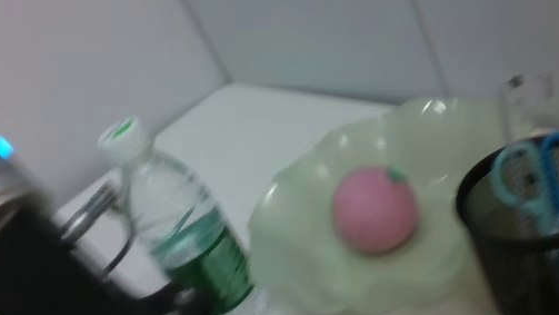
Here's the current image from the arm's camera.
Q: How far should the jaws open to grab the pink peach?
Options: 62 millimeters | 36 millimeters | 12 millimeters | 21 millimeters
A: 62 millimeters
Q: The pink peach is how far from the camera?
Options: 99 millimeters | 217 millimeters | 1035 millimeters | 474 millimeters
A: 474 millimeters
Q: Estimate depth: the pale green fruit plate.
Options: 524 millimeters | 294 millimeters
A: 524 millimeters
